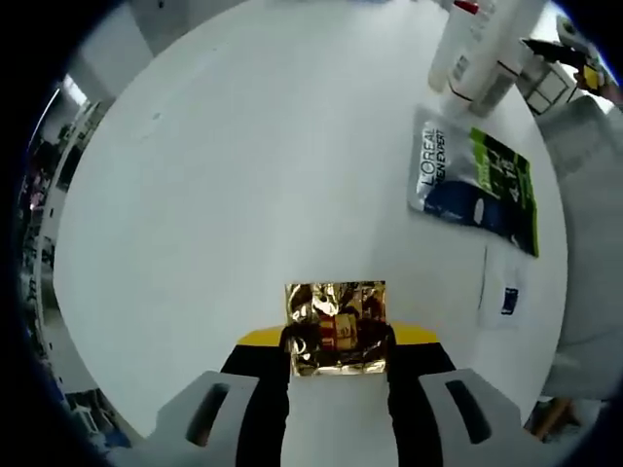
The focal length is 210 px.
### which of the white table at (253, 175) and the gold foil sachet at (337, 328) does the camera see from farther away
the white table

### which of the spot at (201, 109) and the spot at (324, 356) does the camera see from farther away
the spot at (201, 109)

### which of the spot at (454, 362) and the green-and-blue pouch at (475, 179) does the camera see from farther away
the green-and-blue pouch at (475, 179)

